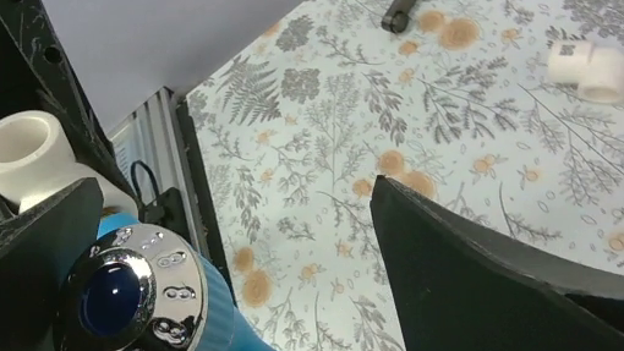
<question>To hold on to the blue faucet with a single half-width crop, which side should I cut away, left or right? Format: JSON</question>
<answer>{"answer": "right"}</answer>
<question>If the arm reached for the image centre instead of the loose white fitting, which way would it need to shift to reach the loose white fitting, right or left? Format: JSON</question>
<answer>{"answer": "right"}</answer>
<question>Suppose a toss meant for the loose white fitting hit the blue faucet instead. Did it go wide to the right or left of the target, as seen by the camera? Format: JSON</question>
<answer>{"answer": "left"}</answer>
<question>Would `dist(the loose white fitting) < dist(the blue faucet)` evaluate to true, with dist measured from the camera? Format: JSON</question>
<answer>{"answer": "no"}</answer>
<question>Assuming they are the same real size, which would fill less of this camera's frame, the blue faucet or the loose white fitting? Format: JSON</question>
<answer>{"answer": "the loose white fitting"}</answer>
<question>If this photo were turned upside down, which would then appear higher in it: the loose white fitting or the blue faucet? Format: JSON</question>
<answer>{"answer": "the blue faucet"}</answer>
